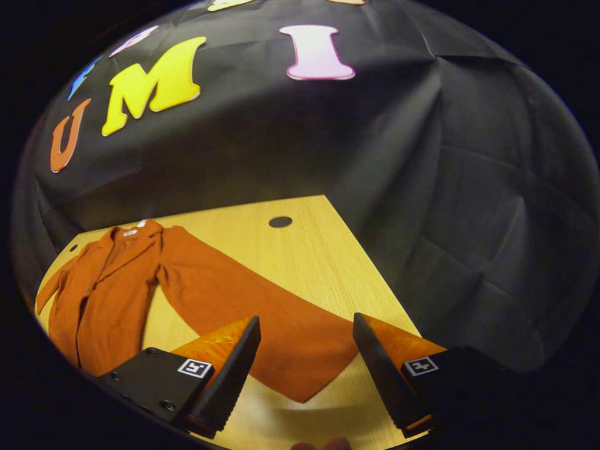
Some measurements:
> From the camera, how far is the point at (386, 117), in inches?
Estimated at 17.6 in.
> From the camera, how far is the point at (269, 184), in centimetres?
The camera is 54.7 cm from the point at (269, 184).
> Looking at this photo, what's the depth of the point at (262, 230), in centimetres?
43.4 cm or so.
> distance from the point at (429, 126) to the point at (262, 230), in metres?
Estimated: 0.590 m.
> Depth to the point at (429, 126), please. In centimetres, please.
44.6 cm from the camera.
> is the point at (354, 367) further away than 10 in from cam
No
